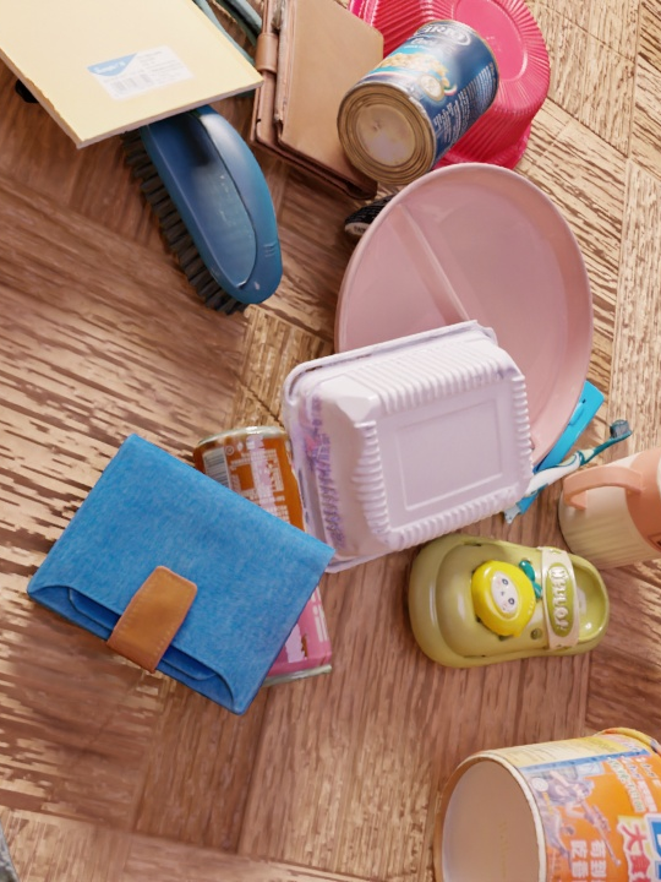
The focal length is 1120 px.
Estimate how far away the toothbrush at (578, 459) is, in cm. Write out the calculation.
Edges: (527, 490), (629, 424)
Actual span across the view ≈ 9.4 cm
Span in pixels = √((629 − 527)² + (490 − 424)²) = 121 px
Depth = focal length × actual span / span in pixels = 1120 × 9.4 / 121 = 87.0 cm
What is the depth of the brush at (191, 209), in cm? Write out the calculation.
Edges: (170, 117), (261, 302)
Actual span across the view ≈ 12.7 cm
Span in pixels = √((261 − 170)² + (302 − 117)²) = 206 px
Depth = focal length × actual span / span in pixels = 1120 × 12.7 / 206 = 69.0 cm
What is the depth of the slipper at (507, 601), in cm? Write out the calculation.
Edges: (406, 600), (609, 600)
Actual span across the view ≈ 14.0 cm
Span in pixels = 609 − 406 = 203 px
Depth = focal length × actual span / span in pixels = 1120 × 14.0 / 203 = 77.2 cm
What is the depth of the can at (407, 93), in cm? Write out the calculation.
Edges: (353, 166), (481, 38)
Actual span across the view ≈ 12.4 cm
Span in pixels = √((481 − 353)² + (166 − 38)²) = 181 px
Depth = focal length × actual span / span in pixels = 1120 × 12.4 / 181 = 76.7 cm
